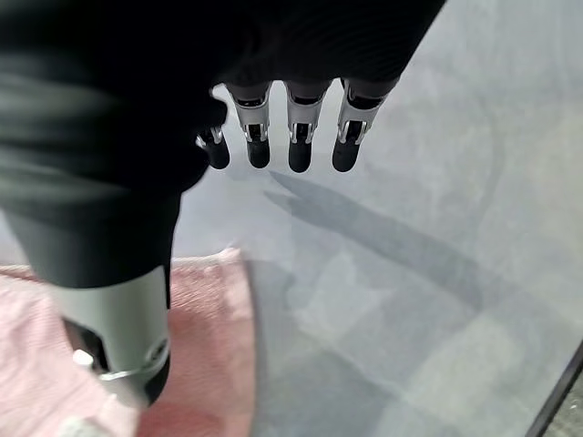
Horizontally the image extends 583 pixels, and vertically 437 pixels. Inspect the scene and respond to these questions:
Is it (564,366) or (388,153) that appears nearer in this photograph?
(388,153)

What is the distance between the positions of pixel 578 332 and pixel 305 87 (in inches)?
25.23

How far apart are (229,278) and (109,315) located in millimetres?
164

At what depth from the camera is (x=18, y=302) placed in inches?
7.41

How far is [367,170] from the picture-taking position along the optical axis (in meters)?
0.26

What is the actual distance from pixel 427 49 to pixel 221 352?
1.012ft

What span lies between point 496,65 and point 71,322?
0.37 metres

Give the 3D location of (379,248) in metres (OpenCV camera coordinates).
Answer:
(0.101, 0.018, 0.285)

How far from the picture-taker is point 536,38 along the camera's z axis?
276 millimetres

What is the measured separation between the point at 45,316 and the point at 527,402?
0.68 metres

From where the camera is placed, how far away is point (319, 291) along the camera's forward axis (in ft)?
0.90

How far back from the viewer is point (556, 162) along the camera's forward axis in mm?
333

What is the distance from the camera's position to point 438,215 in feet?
0.98

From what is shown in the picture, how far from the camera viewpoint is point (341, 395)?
324 mm

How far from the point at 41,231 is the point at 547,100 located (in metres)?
0.44

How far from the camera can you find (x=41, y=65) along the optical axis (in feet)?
0.14

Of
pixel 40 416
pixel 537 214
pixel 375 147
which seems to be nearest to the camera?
pixel 40 416

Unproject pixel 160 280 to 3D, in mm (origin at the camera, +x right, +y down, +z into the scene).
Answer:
(-31, 13, 77)

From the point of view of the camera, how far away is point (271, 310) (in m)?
0.26

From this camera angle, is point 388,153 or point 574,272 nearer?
point 388,153

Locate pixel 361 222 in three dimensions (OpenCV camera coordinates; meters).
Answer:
(0.078, -0.008, 0.270)

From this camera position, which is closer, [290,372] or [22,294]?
[22,294]

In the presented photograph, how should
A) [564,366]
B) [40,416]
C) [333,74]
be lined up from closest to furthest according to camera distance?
[333,74], [40,416], [564,366]
